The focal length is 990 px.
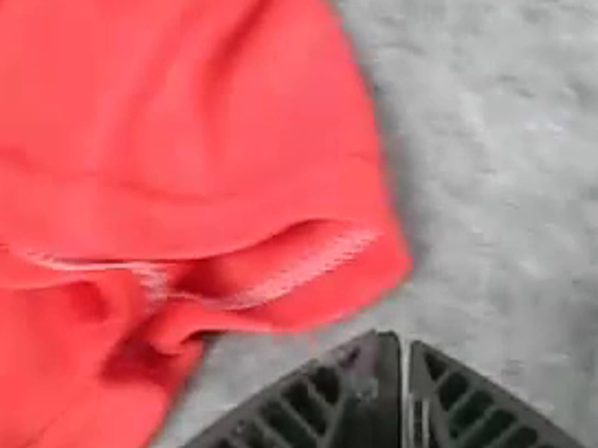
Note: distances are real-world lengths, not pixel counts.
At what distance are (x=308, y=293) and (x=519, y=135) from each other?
0.059 meters

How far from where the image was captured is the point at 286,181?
20.2 centimetres

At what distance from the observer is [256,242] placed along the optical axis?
0.686 feet

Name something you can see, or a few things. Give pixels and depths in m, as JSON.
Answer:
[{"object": "red shirt", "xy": [9, 154], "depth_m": 0.209}]

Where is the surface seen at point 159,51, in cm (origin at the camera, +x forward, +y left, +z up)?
(21.6, 2.9, 3.6)

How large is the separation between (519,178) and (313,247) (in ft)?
0.158

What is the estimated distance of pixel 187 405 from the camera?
0.207m

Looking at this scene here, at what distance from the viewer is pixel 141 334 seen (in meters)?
0.202

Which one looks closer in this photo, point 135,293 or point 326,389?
point 326,389

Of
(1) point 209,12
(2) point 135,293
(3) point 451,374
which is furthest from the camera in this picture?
(1) point 209,12

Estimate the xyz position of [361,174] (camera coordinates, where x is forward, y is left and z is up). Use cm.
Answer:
(20.0, -1.2, 1.0)

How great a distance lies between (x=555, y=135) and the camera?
21.6 centimetres

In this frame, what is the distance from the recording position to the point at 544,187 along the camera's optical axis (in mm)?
213

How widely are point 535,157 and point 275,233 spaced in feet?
0.196

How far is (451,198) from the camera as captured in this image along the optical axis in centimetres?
21.4

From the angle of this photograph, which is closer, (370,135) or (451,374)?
(451,374)

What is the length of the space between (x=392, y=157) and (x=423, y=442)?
10.9 cm

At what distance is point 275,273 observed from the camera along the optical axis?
0.208m
